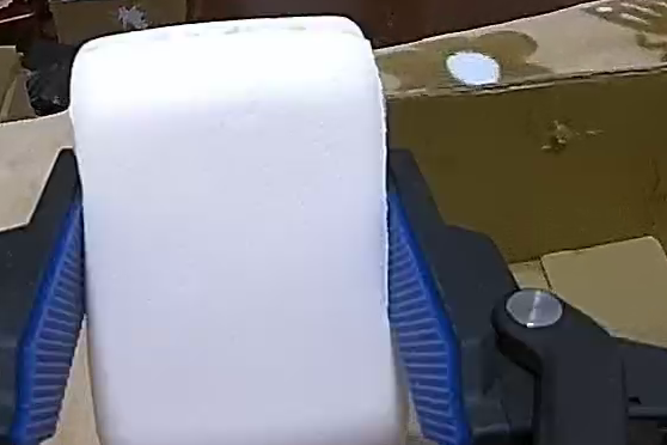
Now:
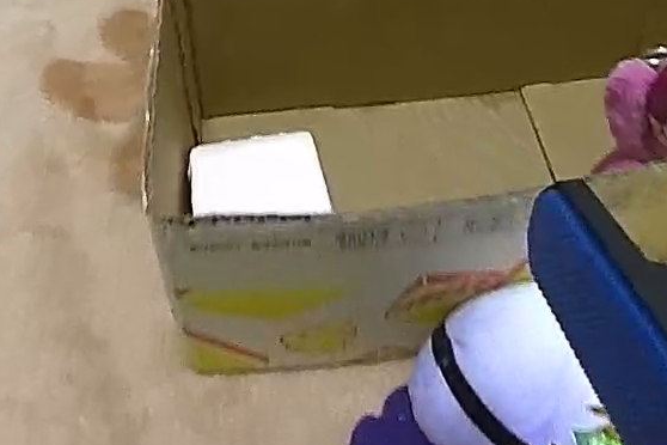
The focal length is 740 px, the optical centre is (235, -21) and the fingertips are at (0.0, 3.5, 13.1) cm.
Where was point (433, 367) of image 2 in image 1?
out of view
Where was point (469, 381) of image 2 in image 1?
out of view
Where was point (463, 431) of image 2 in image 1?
out of view
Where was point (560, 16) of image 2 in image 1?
[577, 182]
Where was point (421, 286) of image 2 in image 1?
out of view
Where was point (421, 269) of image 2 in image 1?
out of view
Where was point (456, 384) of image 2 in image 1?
out of view
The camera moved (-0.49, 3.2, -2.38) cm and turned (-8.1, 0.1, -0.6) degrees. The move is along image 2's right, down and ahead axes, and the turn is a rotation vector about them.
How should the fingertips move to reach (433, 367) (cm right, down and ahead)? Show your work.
Match in image 1: out of view, so can't triangulate
Depth ≈ 19.8 cm
Right of the camera ≈ 6.0 cm
Down from the camera ≈ 11.9 cm
Offset = (right, down, depth) − fingertips = (6.0, 11.9, 19.8) − (0.0, 3.5, 13.1) = (6.0, 8.4, 6.7) cm
Between the fingers? no
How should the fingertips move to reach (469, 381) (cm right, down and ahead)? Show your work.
Match in image 1: out of view, so can't triangulate
Depth ≈ 18.4 cm
Right of the camera ≈ 6.8 cm
Down from the camera ≈ 11.7 cm
Offset = (right, down, depth) − fingertips = (6.8, 11.7, 18.4) − (0.0, 3.5, 13.1) = (6.8, 8.2, 5.3) cm
Between the fingers? no
